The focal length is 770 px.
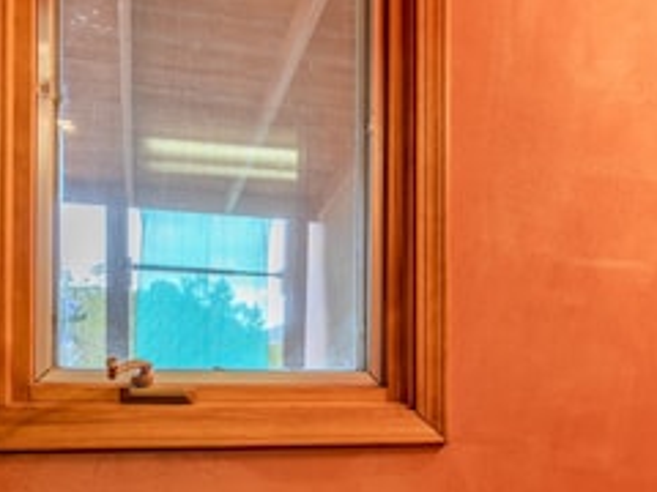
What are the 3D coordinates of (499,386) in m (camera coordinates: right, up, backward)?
(0.27, -0.23, -1.19)

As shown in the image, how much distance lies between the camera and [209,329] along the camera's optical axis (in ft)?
4.03

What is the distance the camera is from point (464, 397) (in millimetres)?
1173

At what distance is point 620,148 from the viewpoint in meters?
1.30

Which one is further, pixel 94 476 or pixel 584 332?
pixel 584 332

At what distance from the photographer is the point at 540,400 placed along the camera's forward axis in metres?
1.20

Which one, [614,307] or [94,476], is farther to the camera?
[614,307]

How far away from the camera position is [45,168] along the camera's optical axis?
3.92 ft

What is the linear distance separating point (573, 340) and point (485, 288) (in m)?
0.18

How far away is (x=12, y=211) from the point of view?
1.09m

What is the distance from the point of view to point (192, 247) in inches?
49.2

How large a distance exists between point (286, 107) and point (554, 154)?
444 mm

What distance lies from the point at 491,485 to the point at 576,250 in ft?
1.34

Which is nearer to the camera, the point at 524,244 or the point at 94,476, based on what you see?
the point at 94,476

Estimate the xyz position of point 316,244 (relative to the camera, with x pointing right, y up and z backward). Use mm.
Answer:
(-16, -6, -1295)

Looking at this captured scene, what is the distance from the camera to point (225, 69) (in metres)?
1.30

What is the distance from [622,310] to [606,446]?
0.23m

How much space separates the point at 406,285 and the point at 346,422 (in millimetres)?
236

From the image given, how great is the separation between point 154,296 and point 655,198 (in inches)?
33.3

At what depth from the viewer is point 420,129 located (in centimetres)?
122

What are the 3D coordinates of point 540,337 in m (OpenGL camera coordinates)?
(0.35, -0.15, -1.22)
